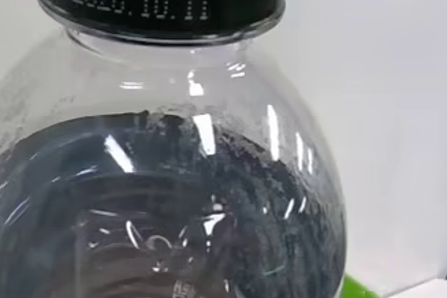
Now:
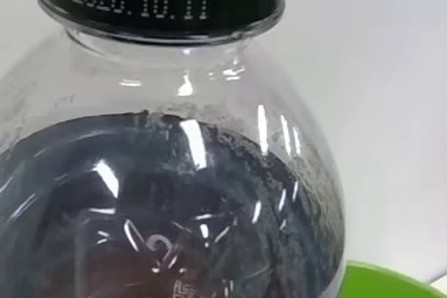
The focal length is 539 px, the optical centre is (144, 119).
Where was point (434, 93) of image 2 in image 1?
[354, 129]
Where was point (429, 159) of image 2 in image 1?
[354, 187]
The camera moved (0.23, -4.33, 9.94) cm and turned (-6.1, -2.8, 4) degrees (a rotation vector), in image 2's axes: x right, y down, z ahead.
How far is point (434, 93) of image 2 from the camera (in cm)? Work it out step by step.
In image 1: (354, 129)
Lens distortion: small
Corrected for the turn = (354, 129) rotated by (6.1, 2.8, -4) degrees = (384, 55)
Parallax in x = 384 - 434 = -50 px
Pixels from centre = 384 - 144 = 240 px
Depth = (focal length * move right - pixels from centre * move ahead) / parallax = (539 * 0.23 - 240 * 9.94) / (-50) = (123.97 - 2385.6) / (-50) = -2261.63 / (-50) = 45.2 cm
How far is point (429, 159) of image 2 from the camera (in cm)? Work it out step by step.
In image 1: (354, 187)
Lens distortion: small
Corrected for the turn = (354, 187) rotated by (6.1, 2.8, -4) degrees = (386, 114)
Parallax in y = 114 - 159 = -45 px
Pixels from centre = 114 - 119 = -5 px
Depth = (focal length * move down - pixels from centre * move ahead) / parallax = (539 * (-4.33) - (-5) * 9.94) / (-45) = (-2333.87 - (-49.7)) / (-45) = -2284.17 / (-45) = 50.8 cm
